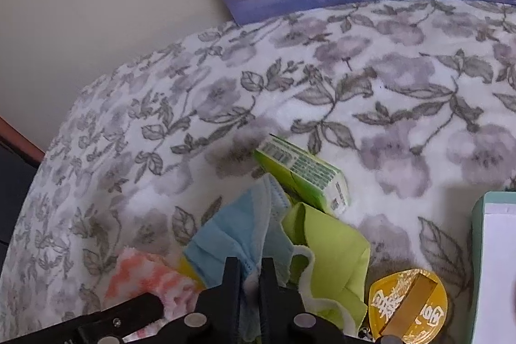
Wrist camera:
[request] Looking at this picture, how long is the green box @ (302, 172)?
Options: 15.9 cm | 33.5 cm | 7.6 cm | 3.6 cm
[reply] 7.6 cm
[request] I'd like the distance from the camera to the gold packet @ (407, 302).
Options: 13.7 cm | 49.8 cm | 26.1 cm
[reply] 13.7 cm
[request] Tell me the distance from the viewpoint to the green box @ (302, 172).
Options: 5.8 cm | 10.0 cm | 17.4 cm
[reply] 17.4 cm
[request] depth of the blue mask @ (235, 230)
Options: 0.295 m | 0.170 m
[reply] 0.170 m
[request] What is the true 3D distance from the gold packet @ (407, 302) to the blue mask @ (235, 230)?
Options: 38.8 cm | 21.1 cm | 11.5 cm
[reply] 11.5 cm
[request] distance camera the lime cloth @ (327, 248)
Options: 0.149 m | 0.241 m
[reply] 0.149 m
